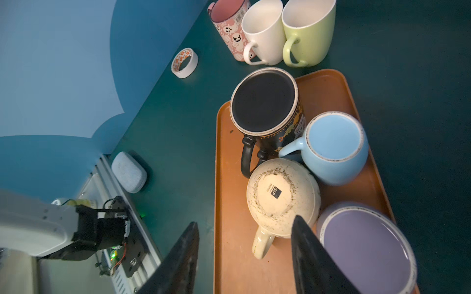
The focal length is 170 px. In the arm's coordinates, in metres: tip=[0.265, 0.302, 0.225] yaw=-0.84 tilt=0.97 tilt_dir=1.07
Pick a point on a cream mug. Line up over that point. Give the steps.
Cream mug: pixel (283, 192)
Where the gripper would land: (281, 220)
Offset right in the picture: about 0.007 m
Offset up in the picture: about 0.029 m
Picture right, in the arm's axes = (cos(yaw), sin(yaw)) = (cos(-0.84), sin(-0.84)) = (0.667, -0.745)
Picture up, in the arm's axes = (-sin(yaw), cos(yaw)) = (0.745, 0.667)
Move = offset right * picture right + offset up * picture up = 0.007 * (0.667, -0.745) + 0.029 * (0.745, 0.667) = (0.026, 0.014) m
Target = tip + move = (0.265, 0.302) + (0.026, 0.014) = (0.291, 0.316) m
Length of the move = sqrt(0.026^2 + 0.014^2) = 0.030 m
Lined up before moving (within 0.02 m)? 0.030 >= 0.02, so no
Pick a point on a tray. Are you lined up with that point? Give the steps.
Tray: pixel (242, 274)
Where the gripper would land: (281, 220)
Offset right in the picture: about -0.091 m
Offset up in the picture: about -0.077 m
Picture right, in the arm's axes = (cos(yaw), sin(yaw)) = (cos(-0.84), sin(-0.84)) = (0.667, -0.745)
Picture up, in the arm's axes = (-sin(yaw), cos(yaw)) = (0.745, 0.667)
Move = offset right * picture right + offset up * picture up = -0.091 * (0.667, -0.745) + (-0.077) * (0.745, 0.667) = (-0.118, 0.016) m
Target = tip + move = (0.265, 0.302) + (-0.118, 0.016) = (0.147, 0.318) m
Length of the move = sqrt((-0.118)^2 + 0.016^2) = 0.119 m
Lined up (within 0.02 m)? 0.119 >= 0.02, so no
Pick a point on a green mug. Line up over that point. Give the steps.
Green mug: pixel (308, 16)
Where the gripper would land: (281, 220)
Offset right in the picture: about 0.083 m
Offset up in the picture: about 0.313 m
Picture right, in the arm's axes = (cos(yaw), sin(yaw)) = (cos(-0.84), sin(-0.84)) = (0.667, -0.745)
Picture up, in the arm's axes = (-sin(yaw), cos(yaw)) = (0.745, 0.667)
Move = offset right * picture right + offset up * picture up = 0.083 * (0.667, -0.745) + 0.313 * (0.745, 0.667) = (0.289, 0.147) m
Target = tip + move = (0.265, 0.302) + (0.289, 0.147) = (0.554, 0.449) m
Length of the move = sqrt(0.289^2 + 0.147^2) = 0.324 m
Lined up before moving (within 0.02 m)? 0.324 >= 0.02, so no
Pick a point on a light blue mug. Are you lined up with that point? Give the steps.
Light blue mug: pixel (332, 143)
Where the gripper would land: (281, 220)
Offset right in the picture: about 0.070 m
Offset up in the picture: about 0.073 m
Picture right, in the arm's axes = (cos(yaw), sin(yaw)) = (cos(-0.84), sin(-0.84)) = (0.667, -0.745)
Picture up, in the arm's axes = (-sin(yaw), cos(yaw)) = (0.745, 0.667)
Move = offset right * picture right + offset up * picture up = 0.070 * (0.667, -0.745) + 0.073 * (0.745, 0.667) = (0.101, -0.003) m
Target = tip + move = (0.265, 0.302) + (0.101, -0.003) = (0.366, 0.299) m
Length of the move = sqrt(0.101^2 + (-0.003)^2) = 0.101 m
Lined up (within 0.02 m)? 0.101 >= 0.02, so no
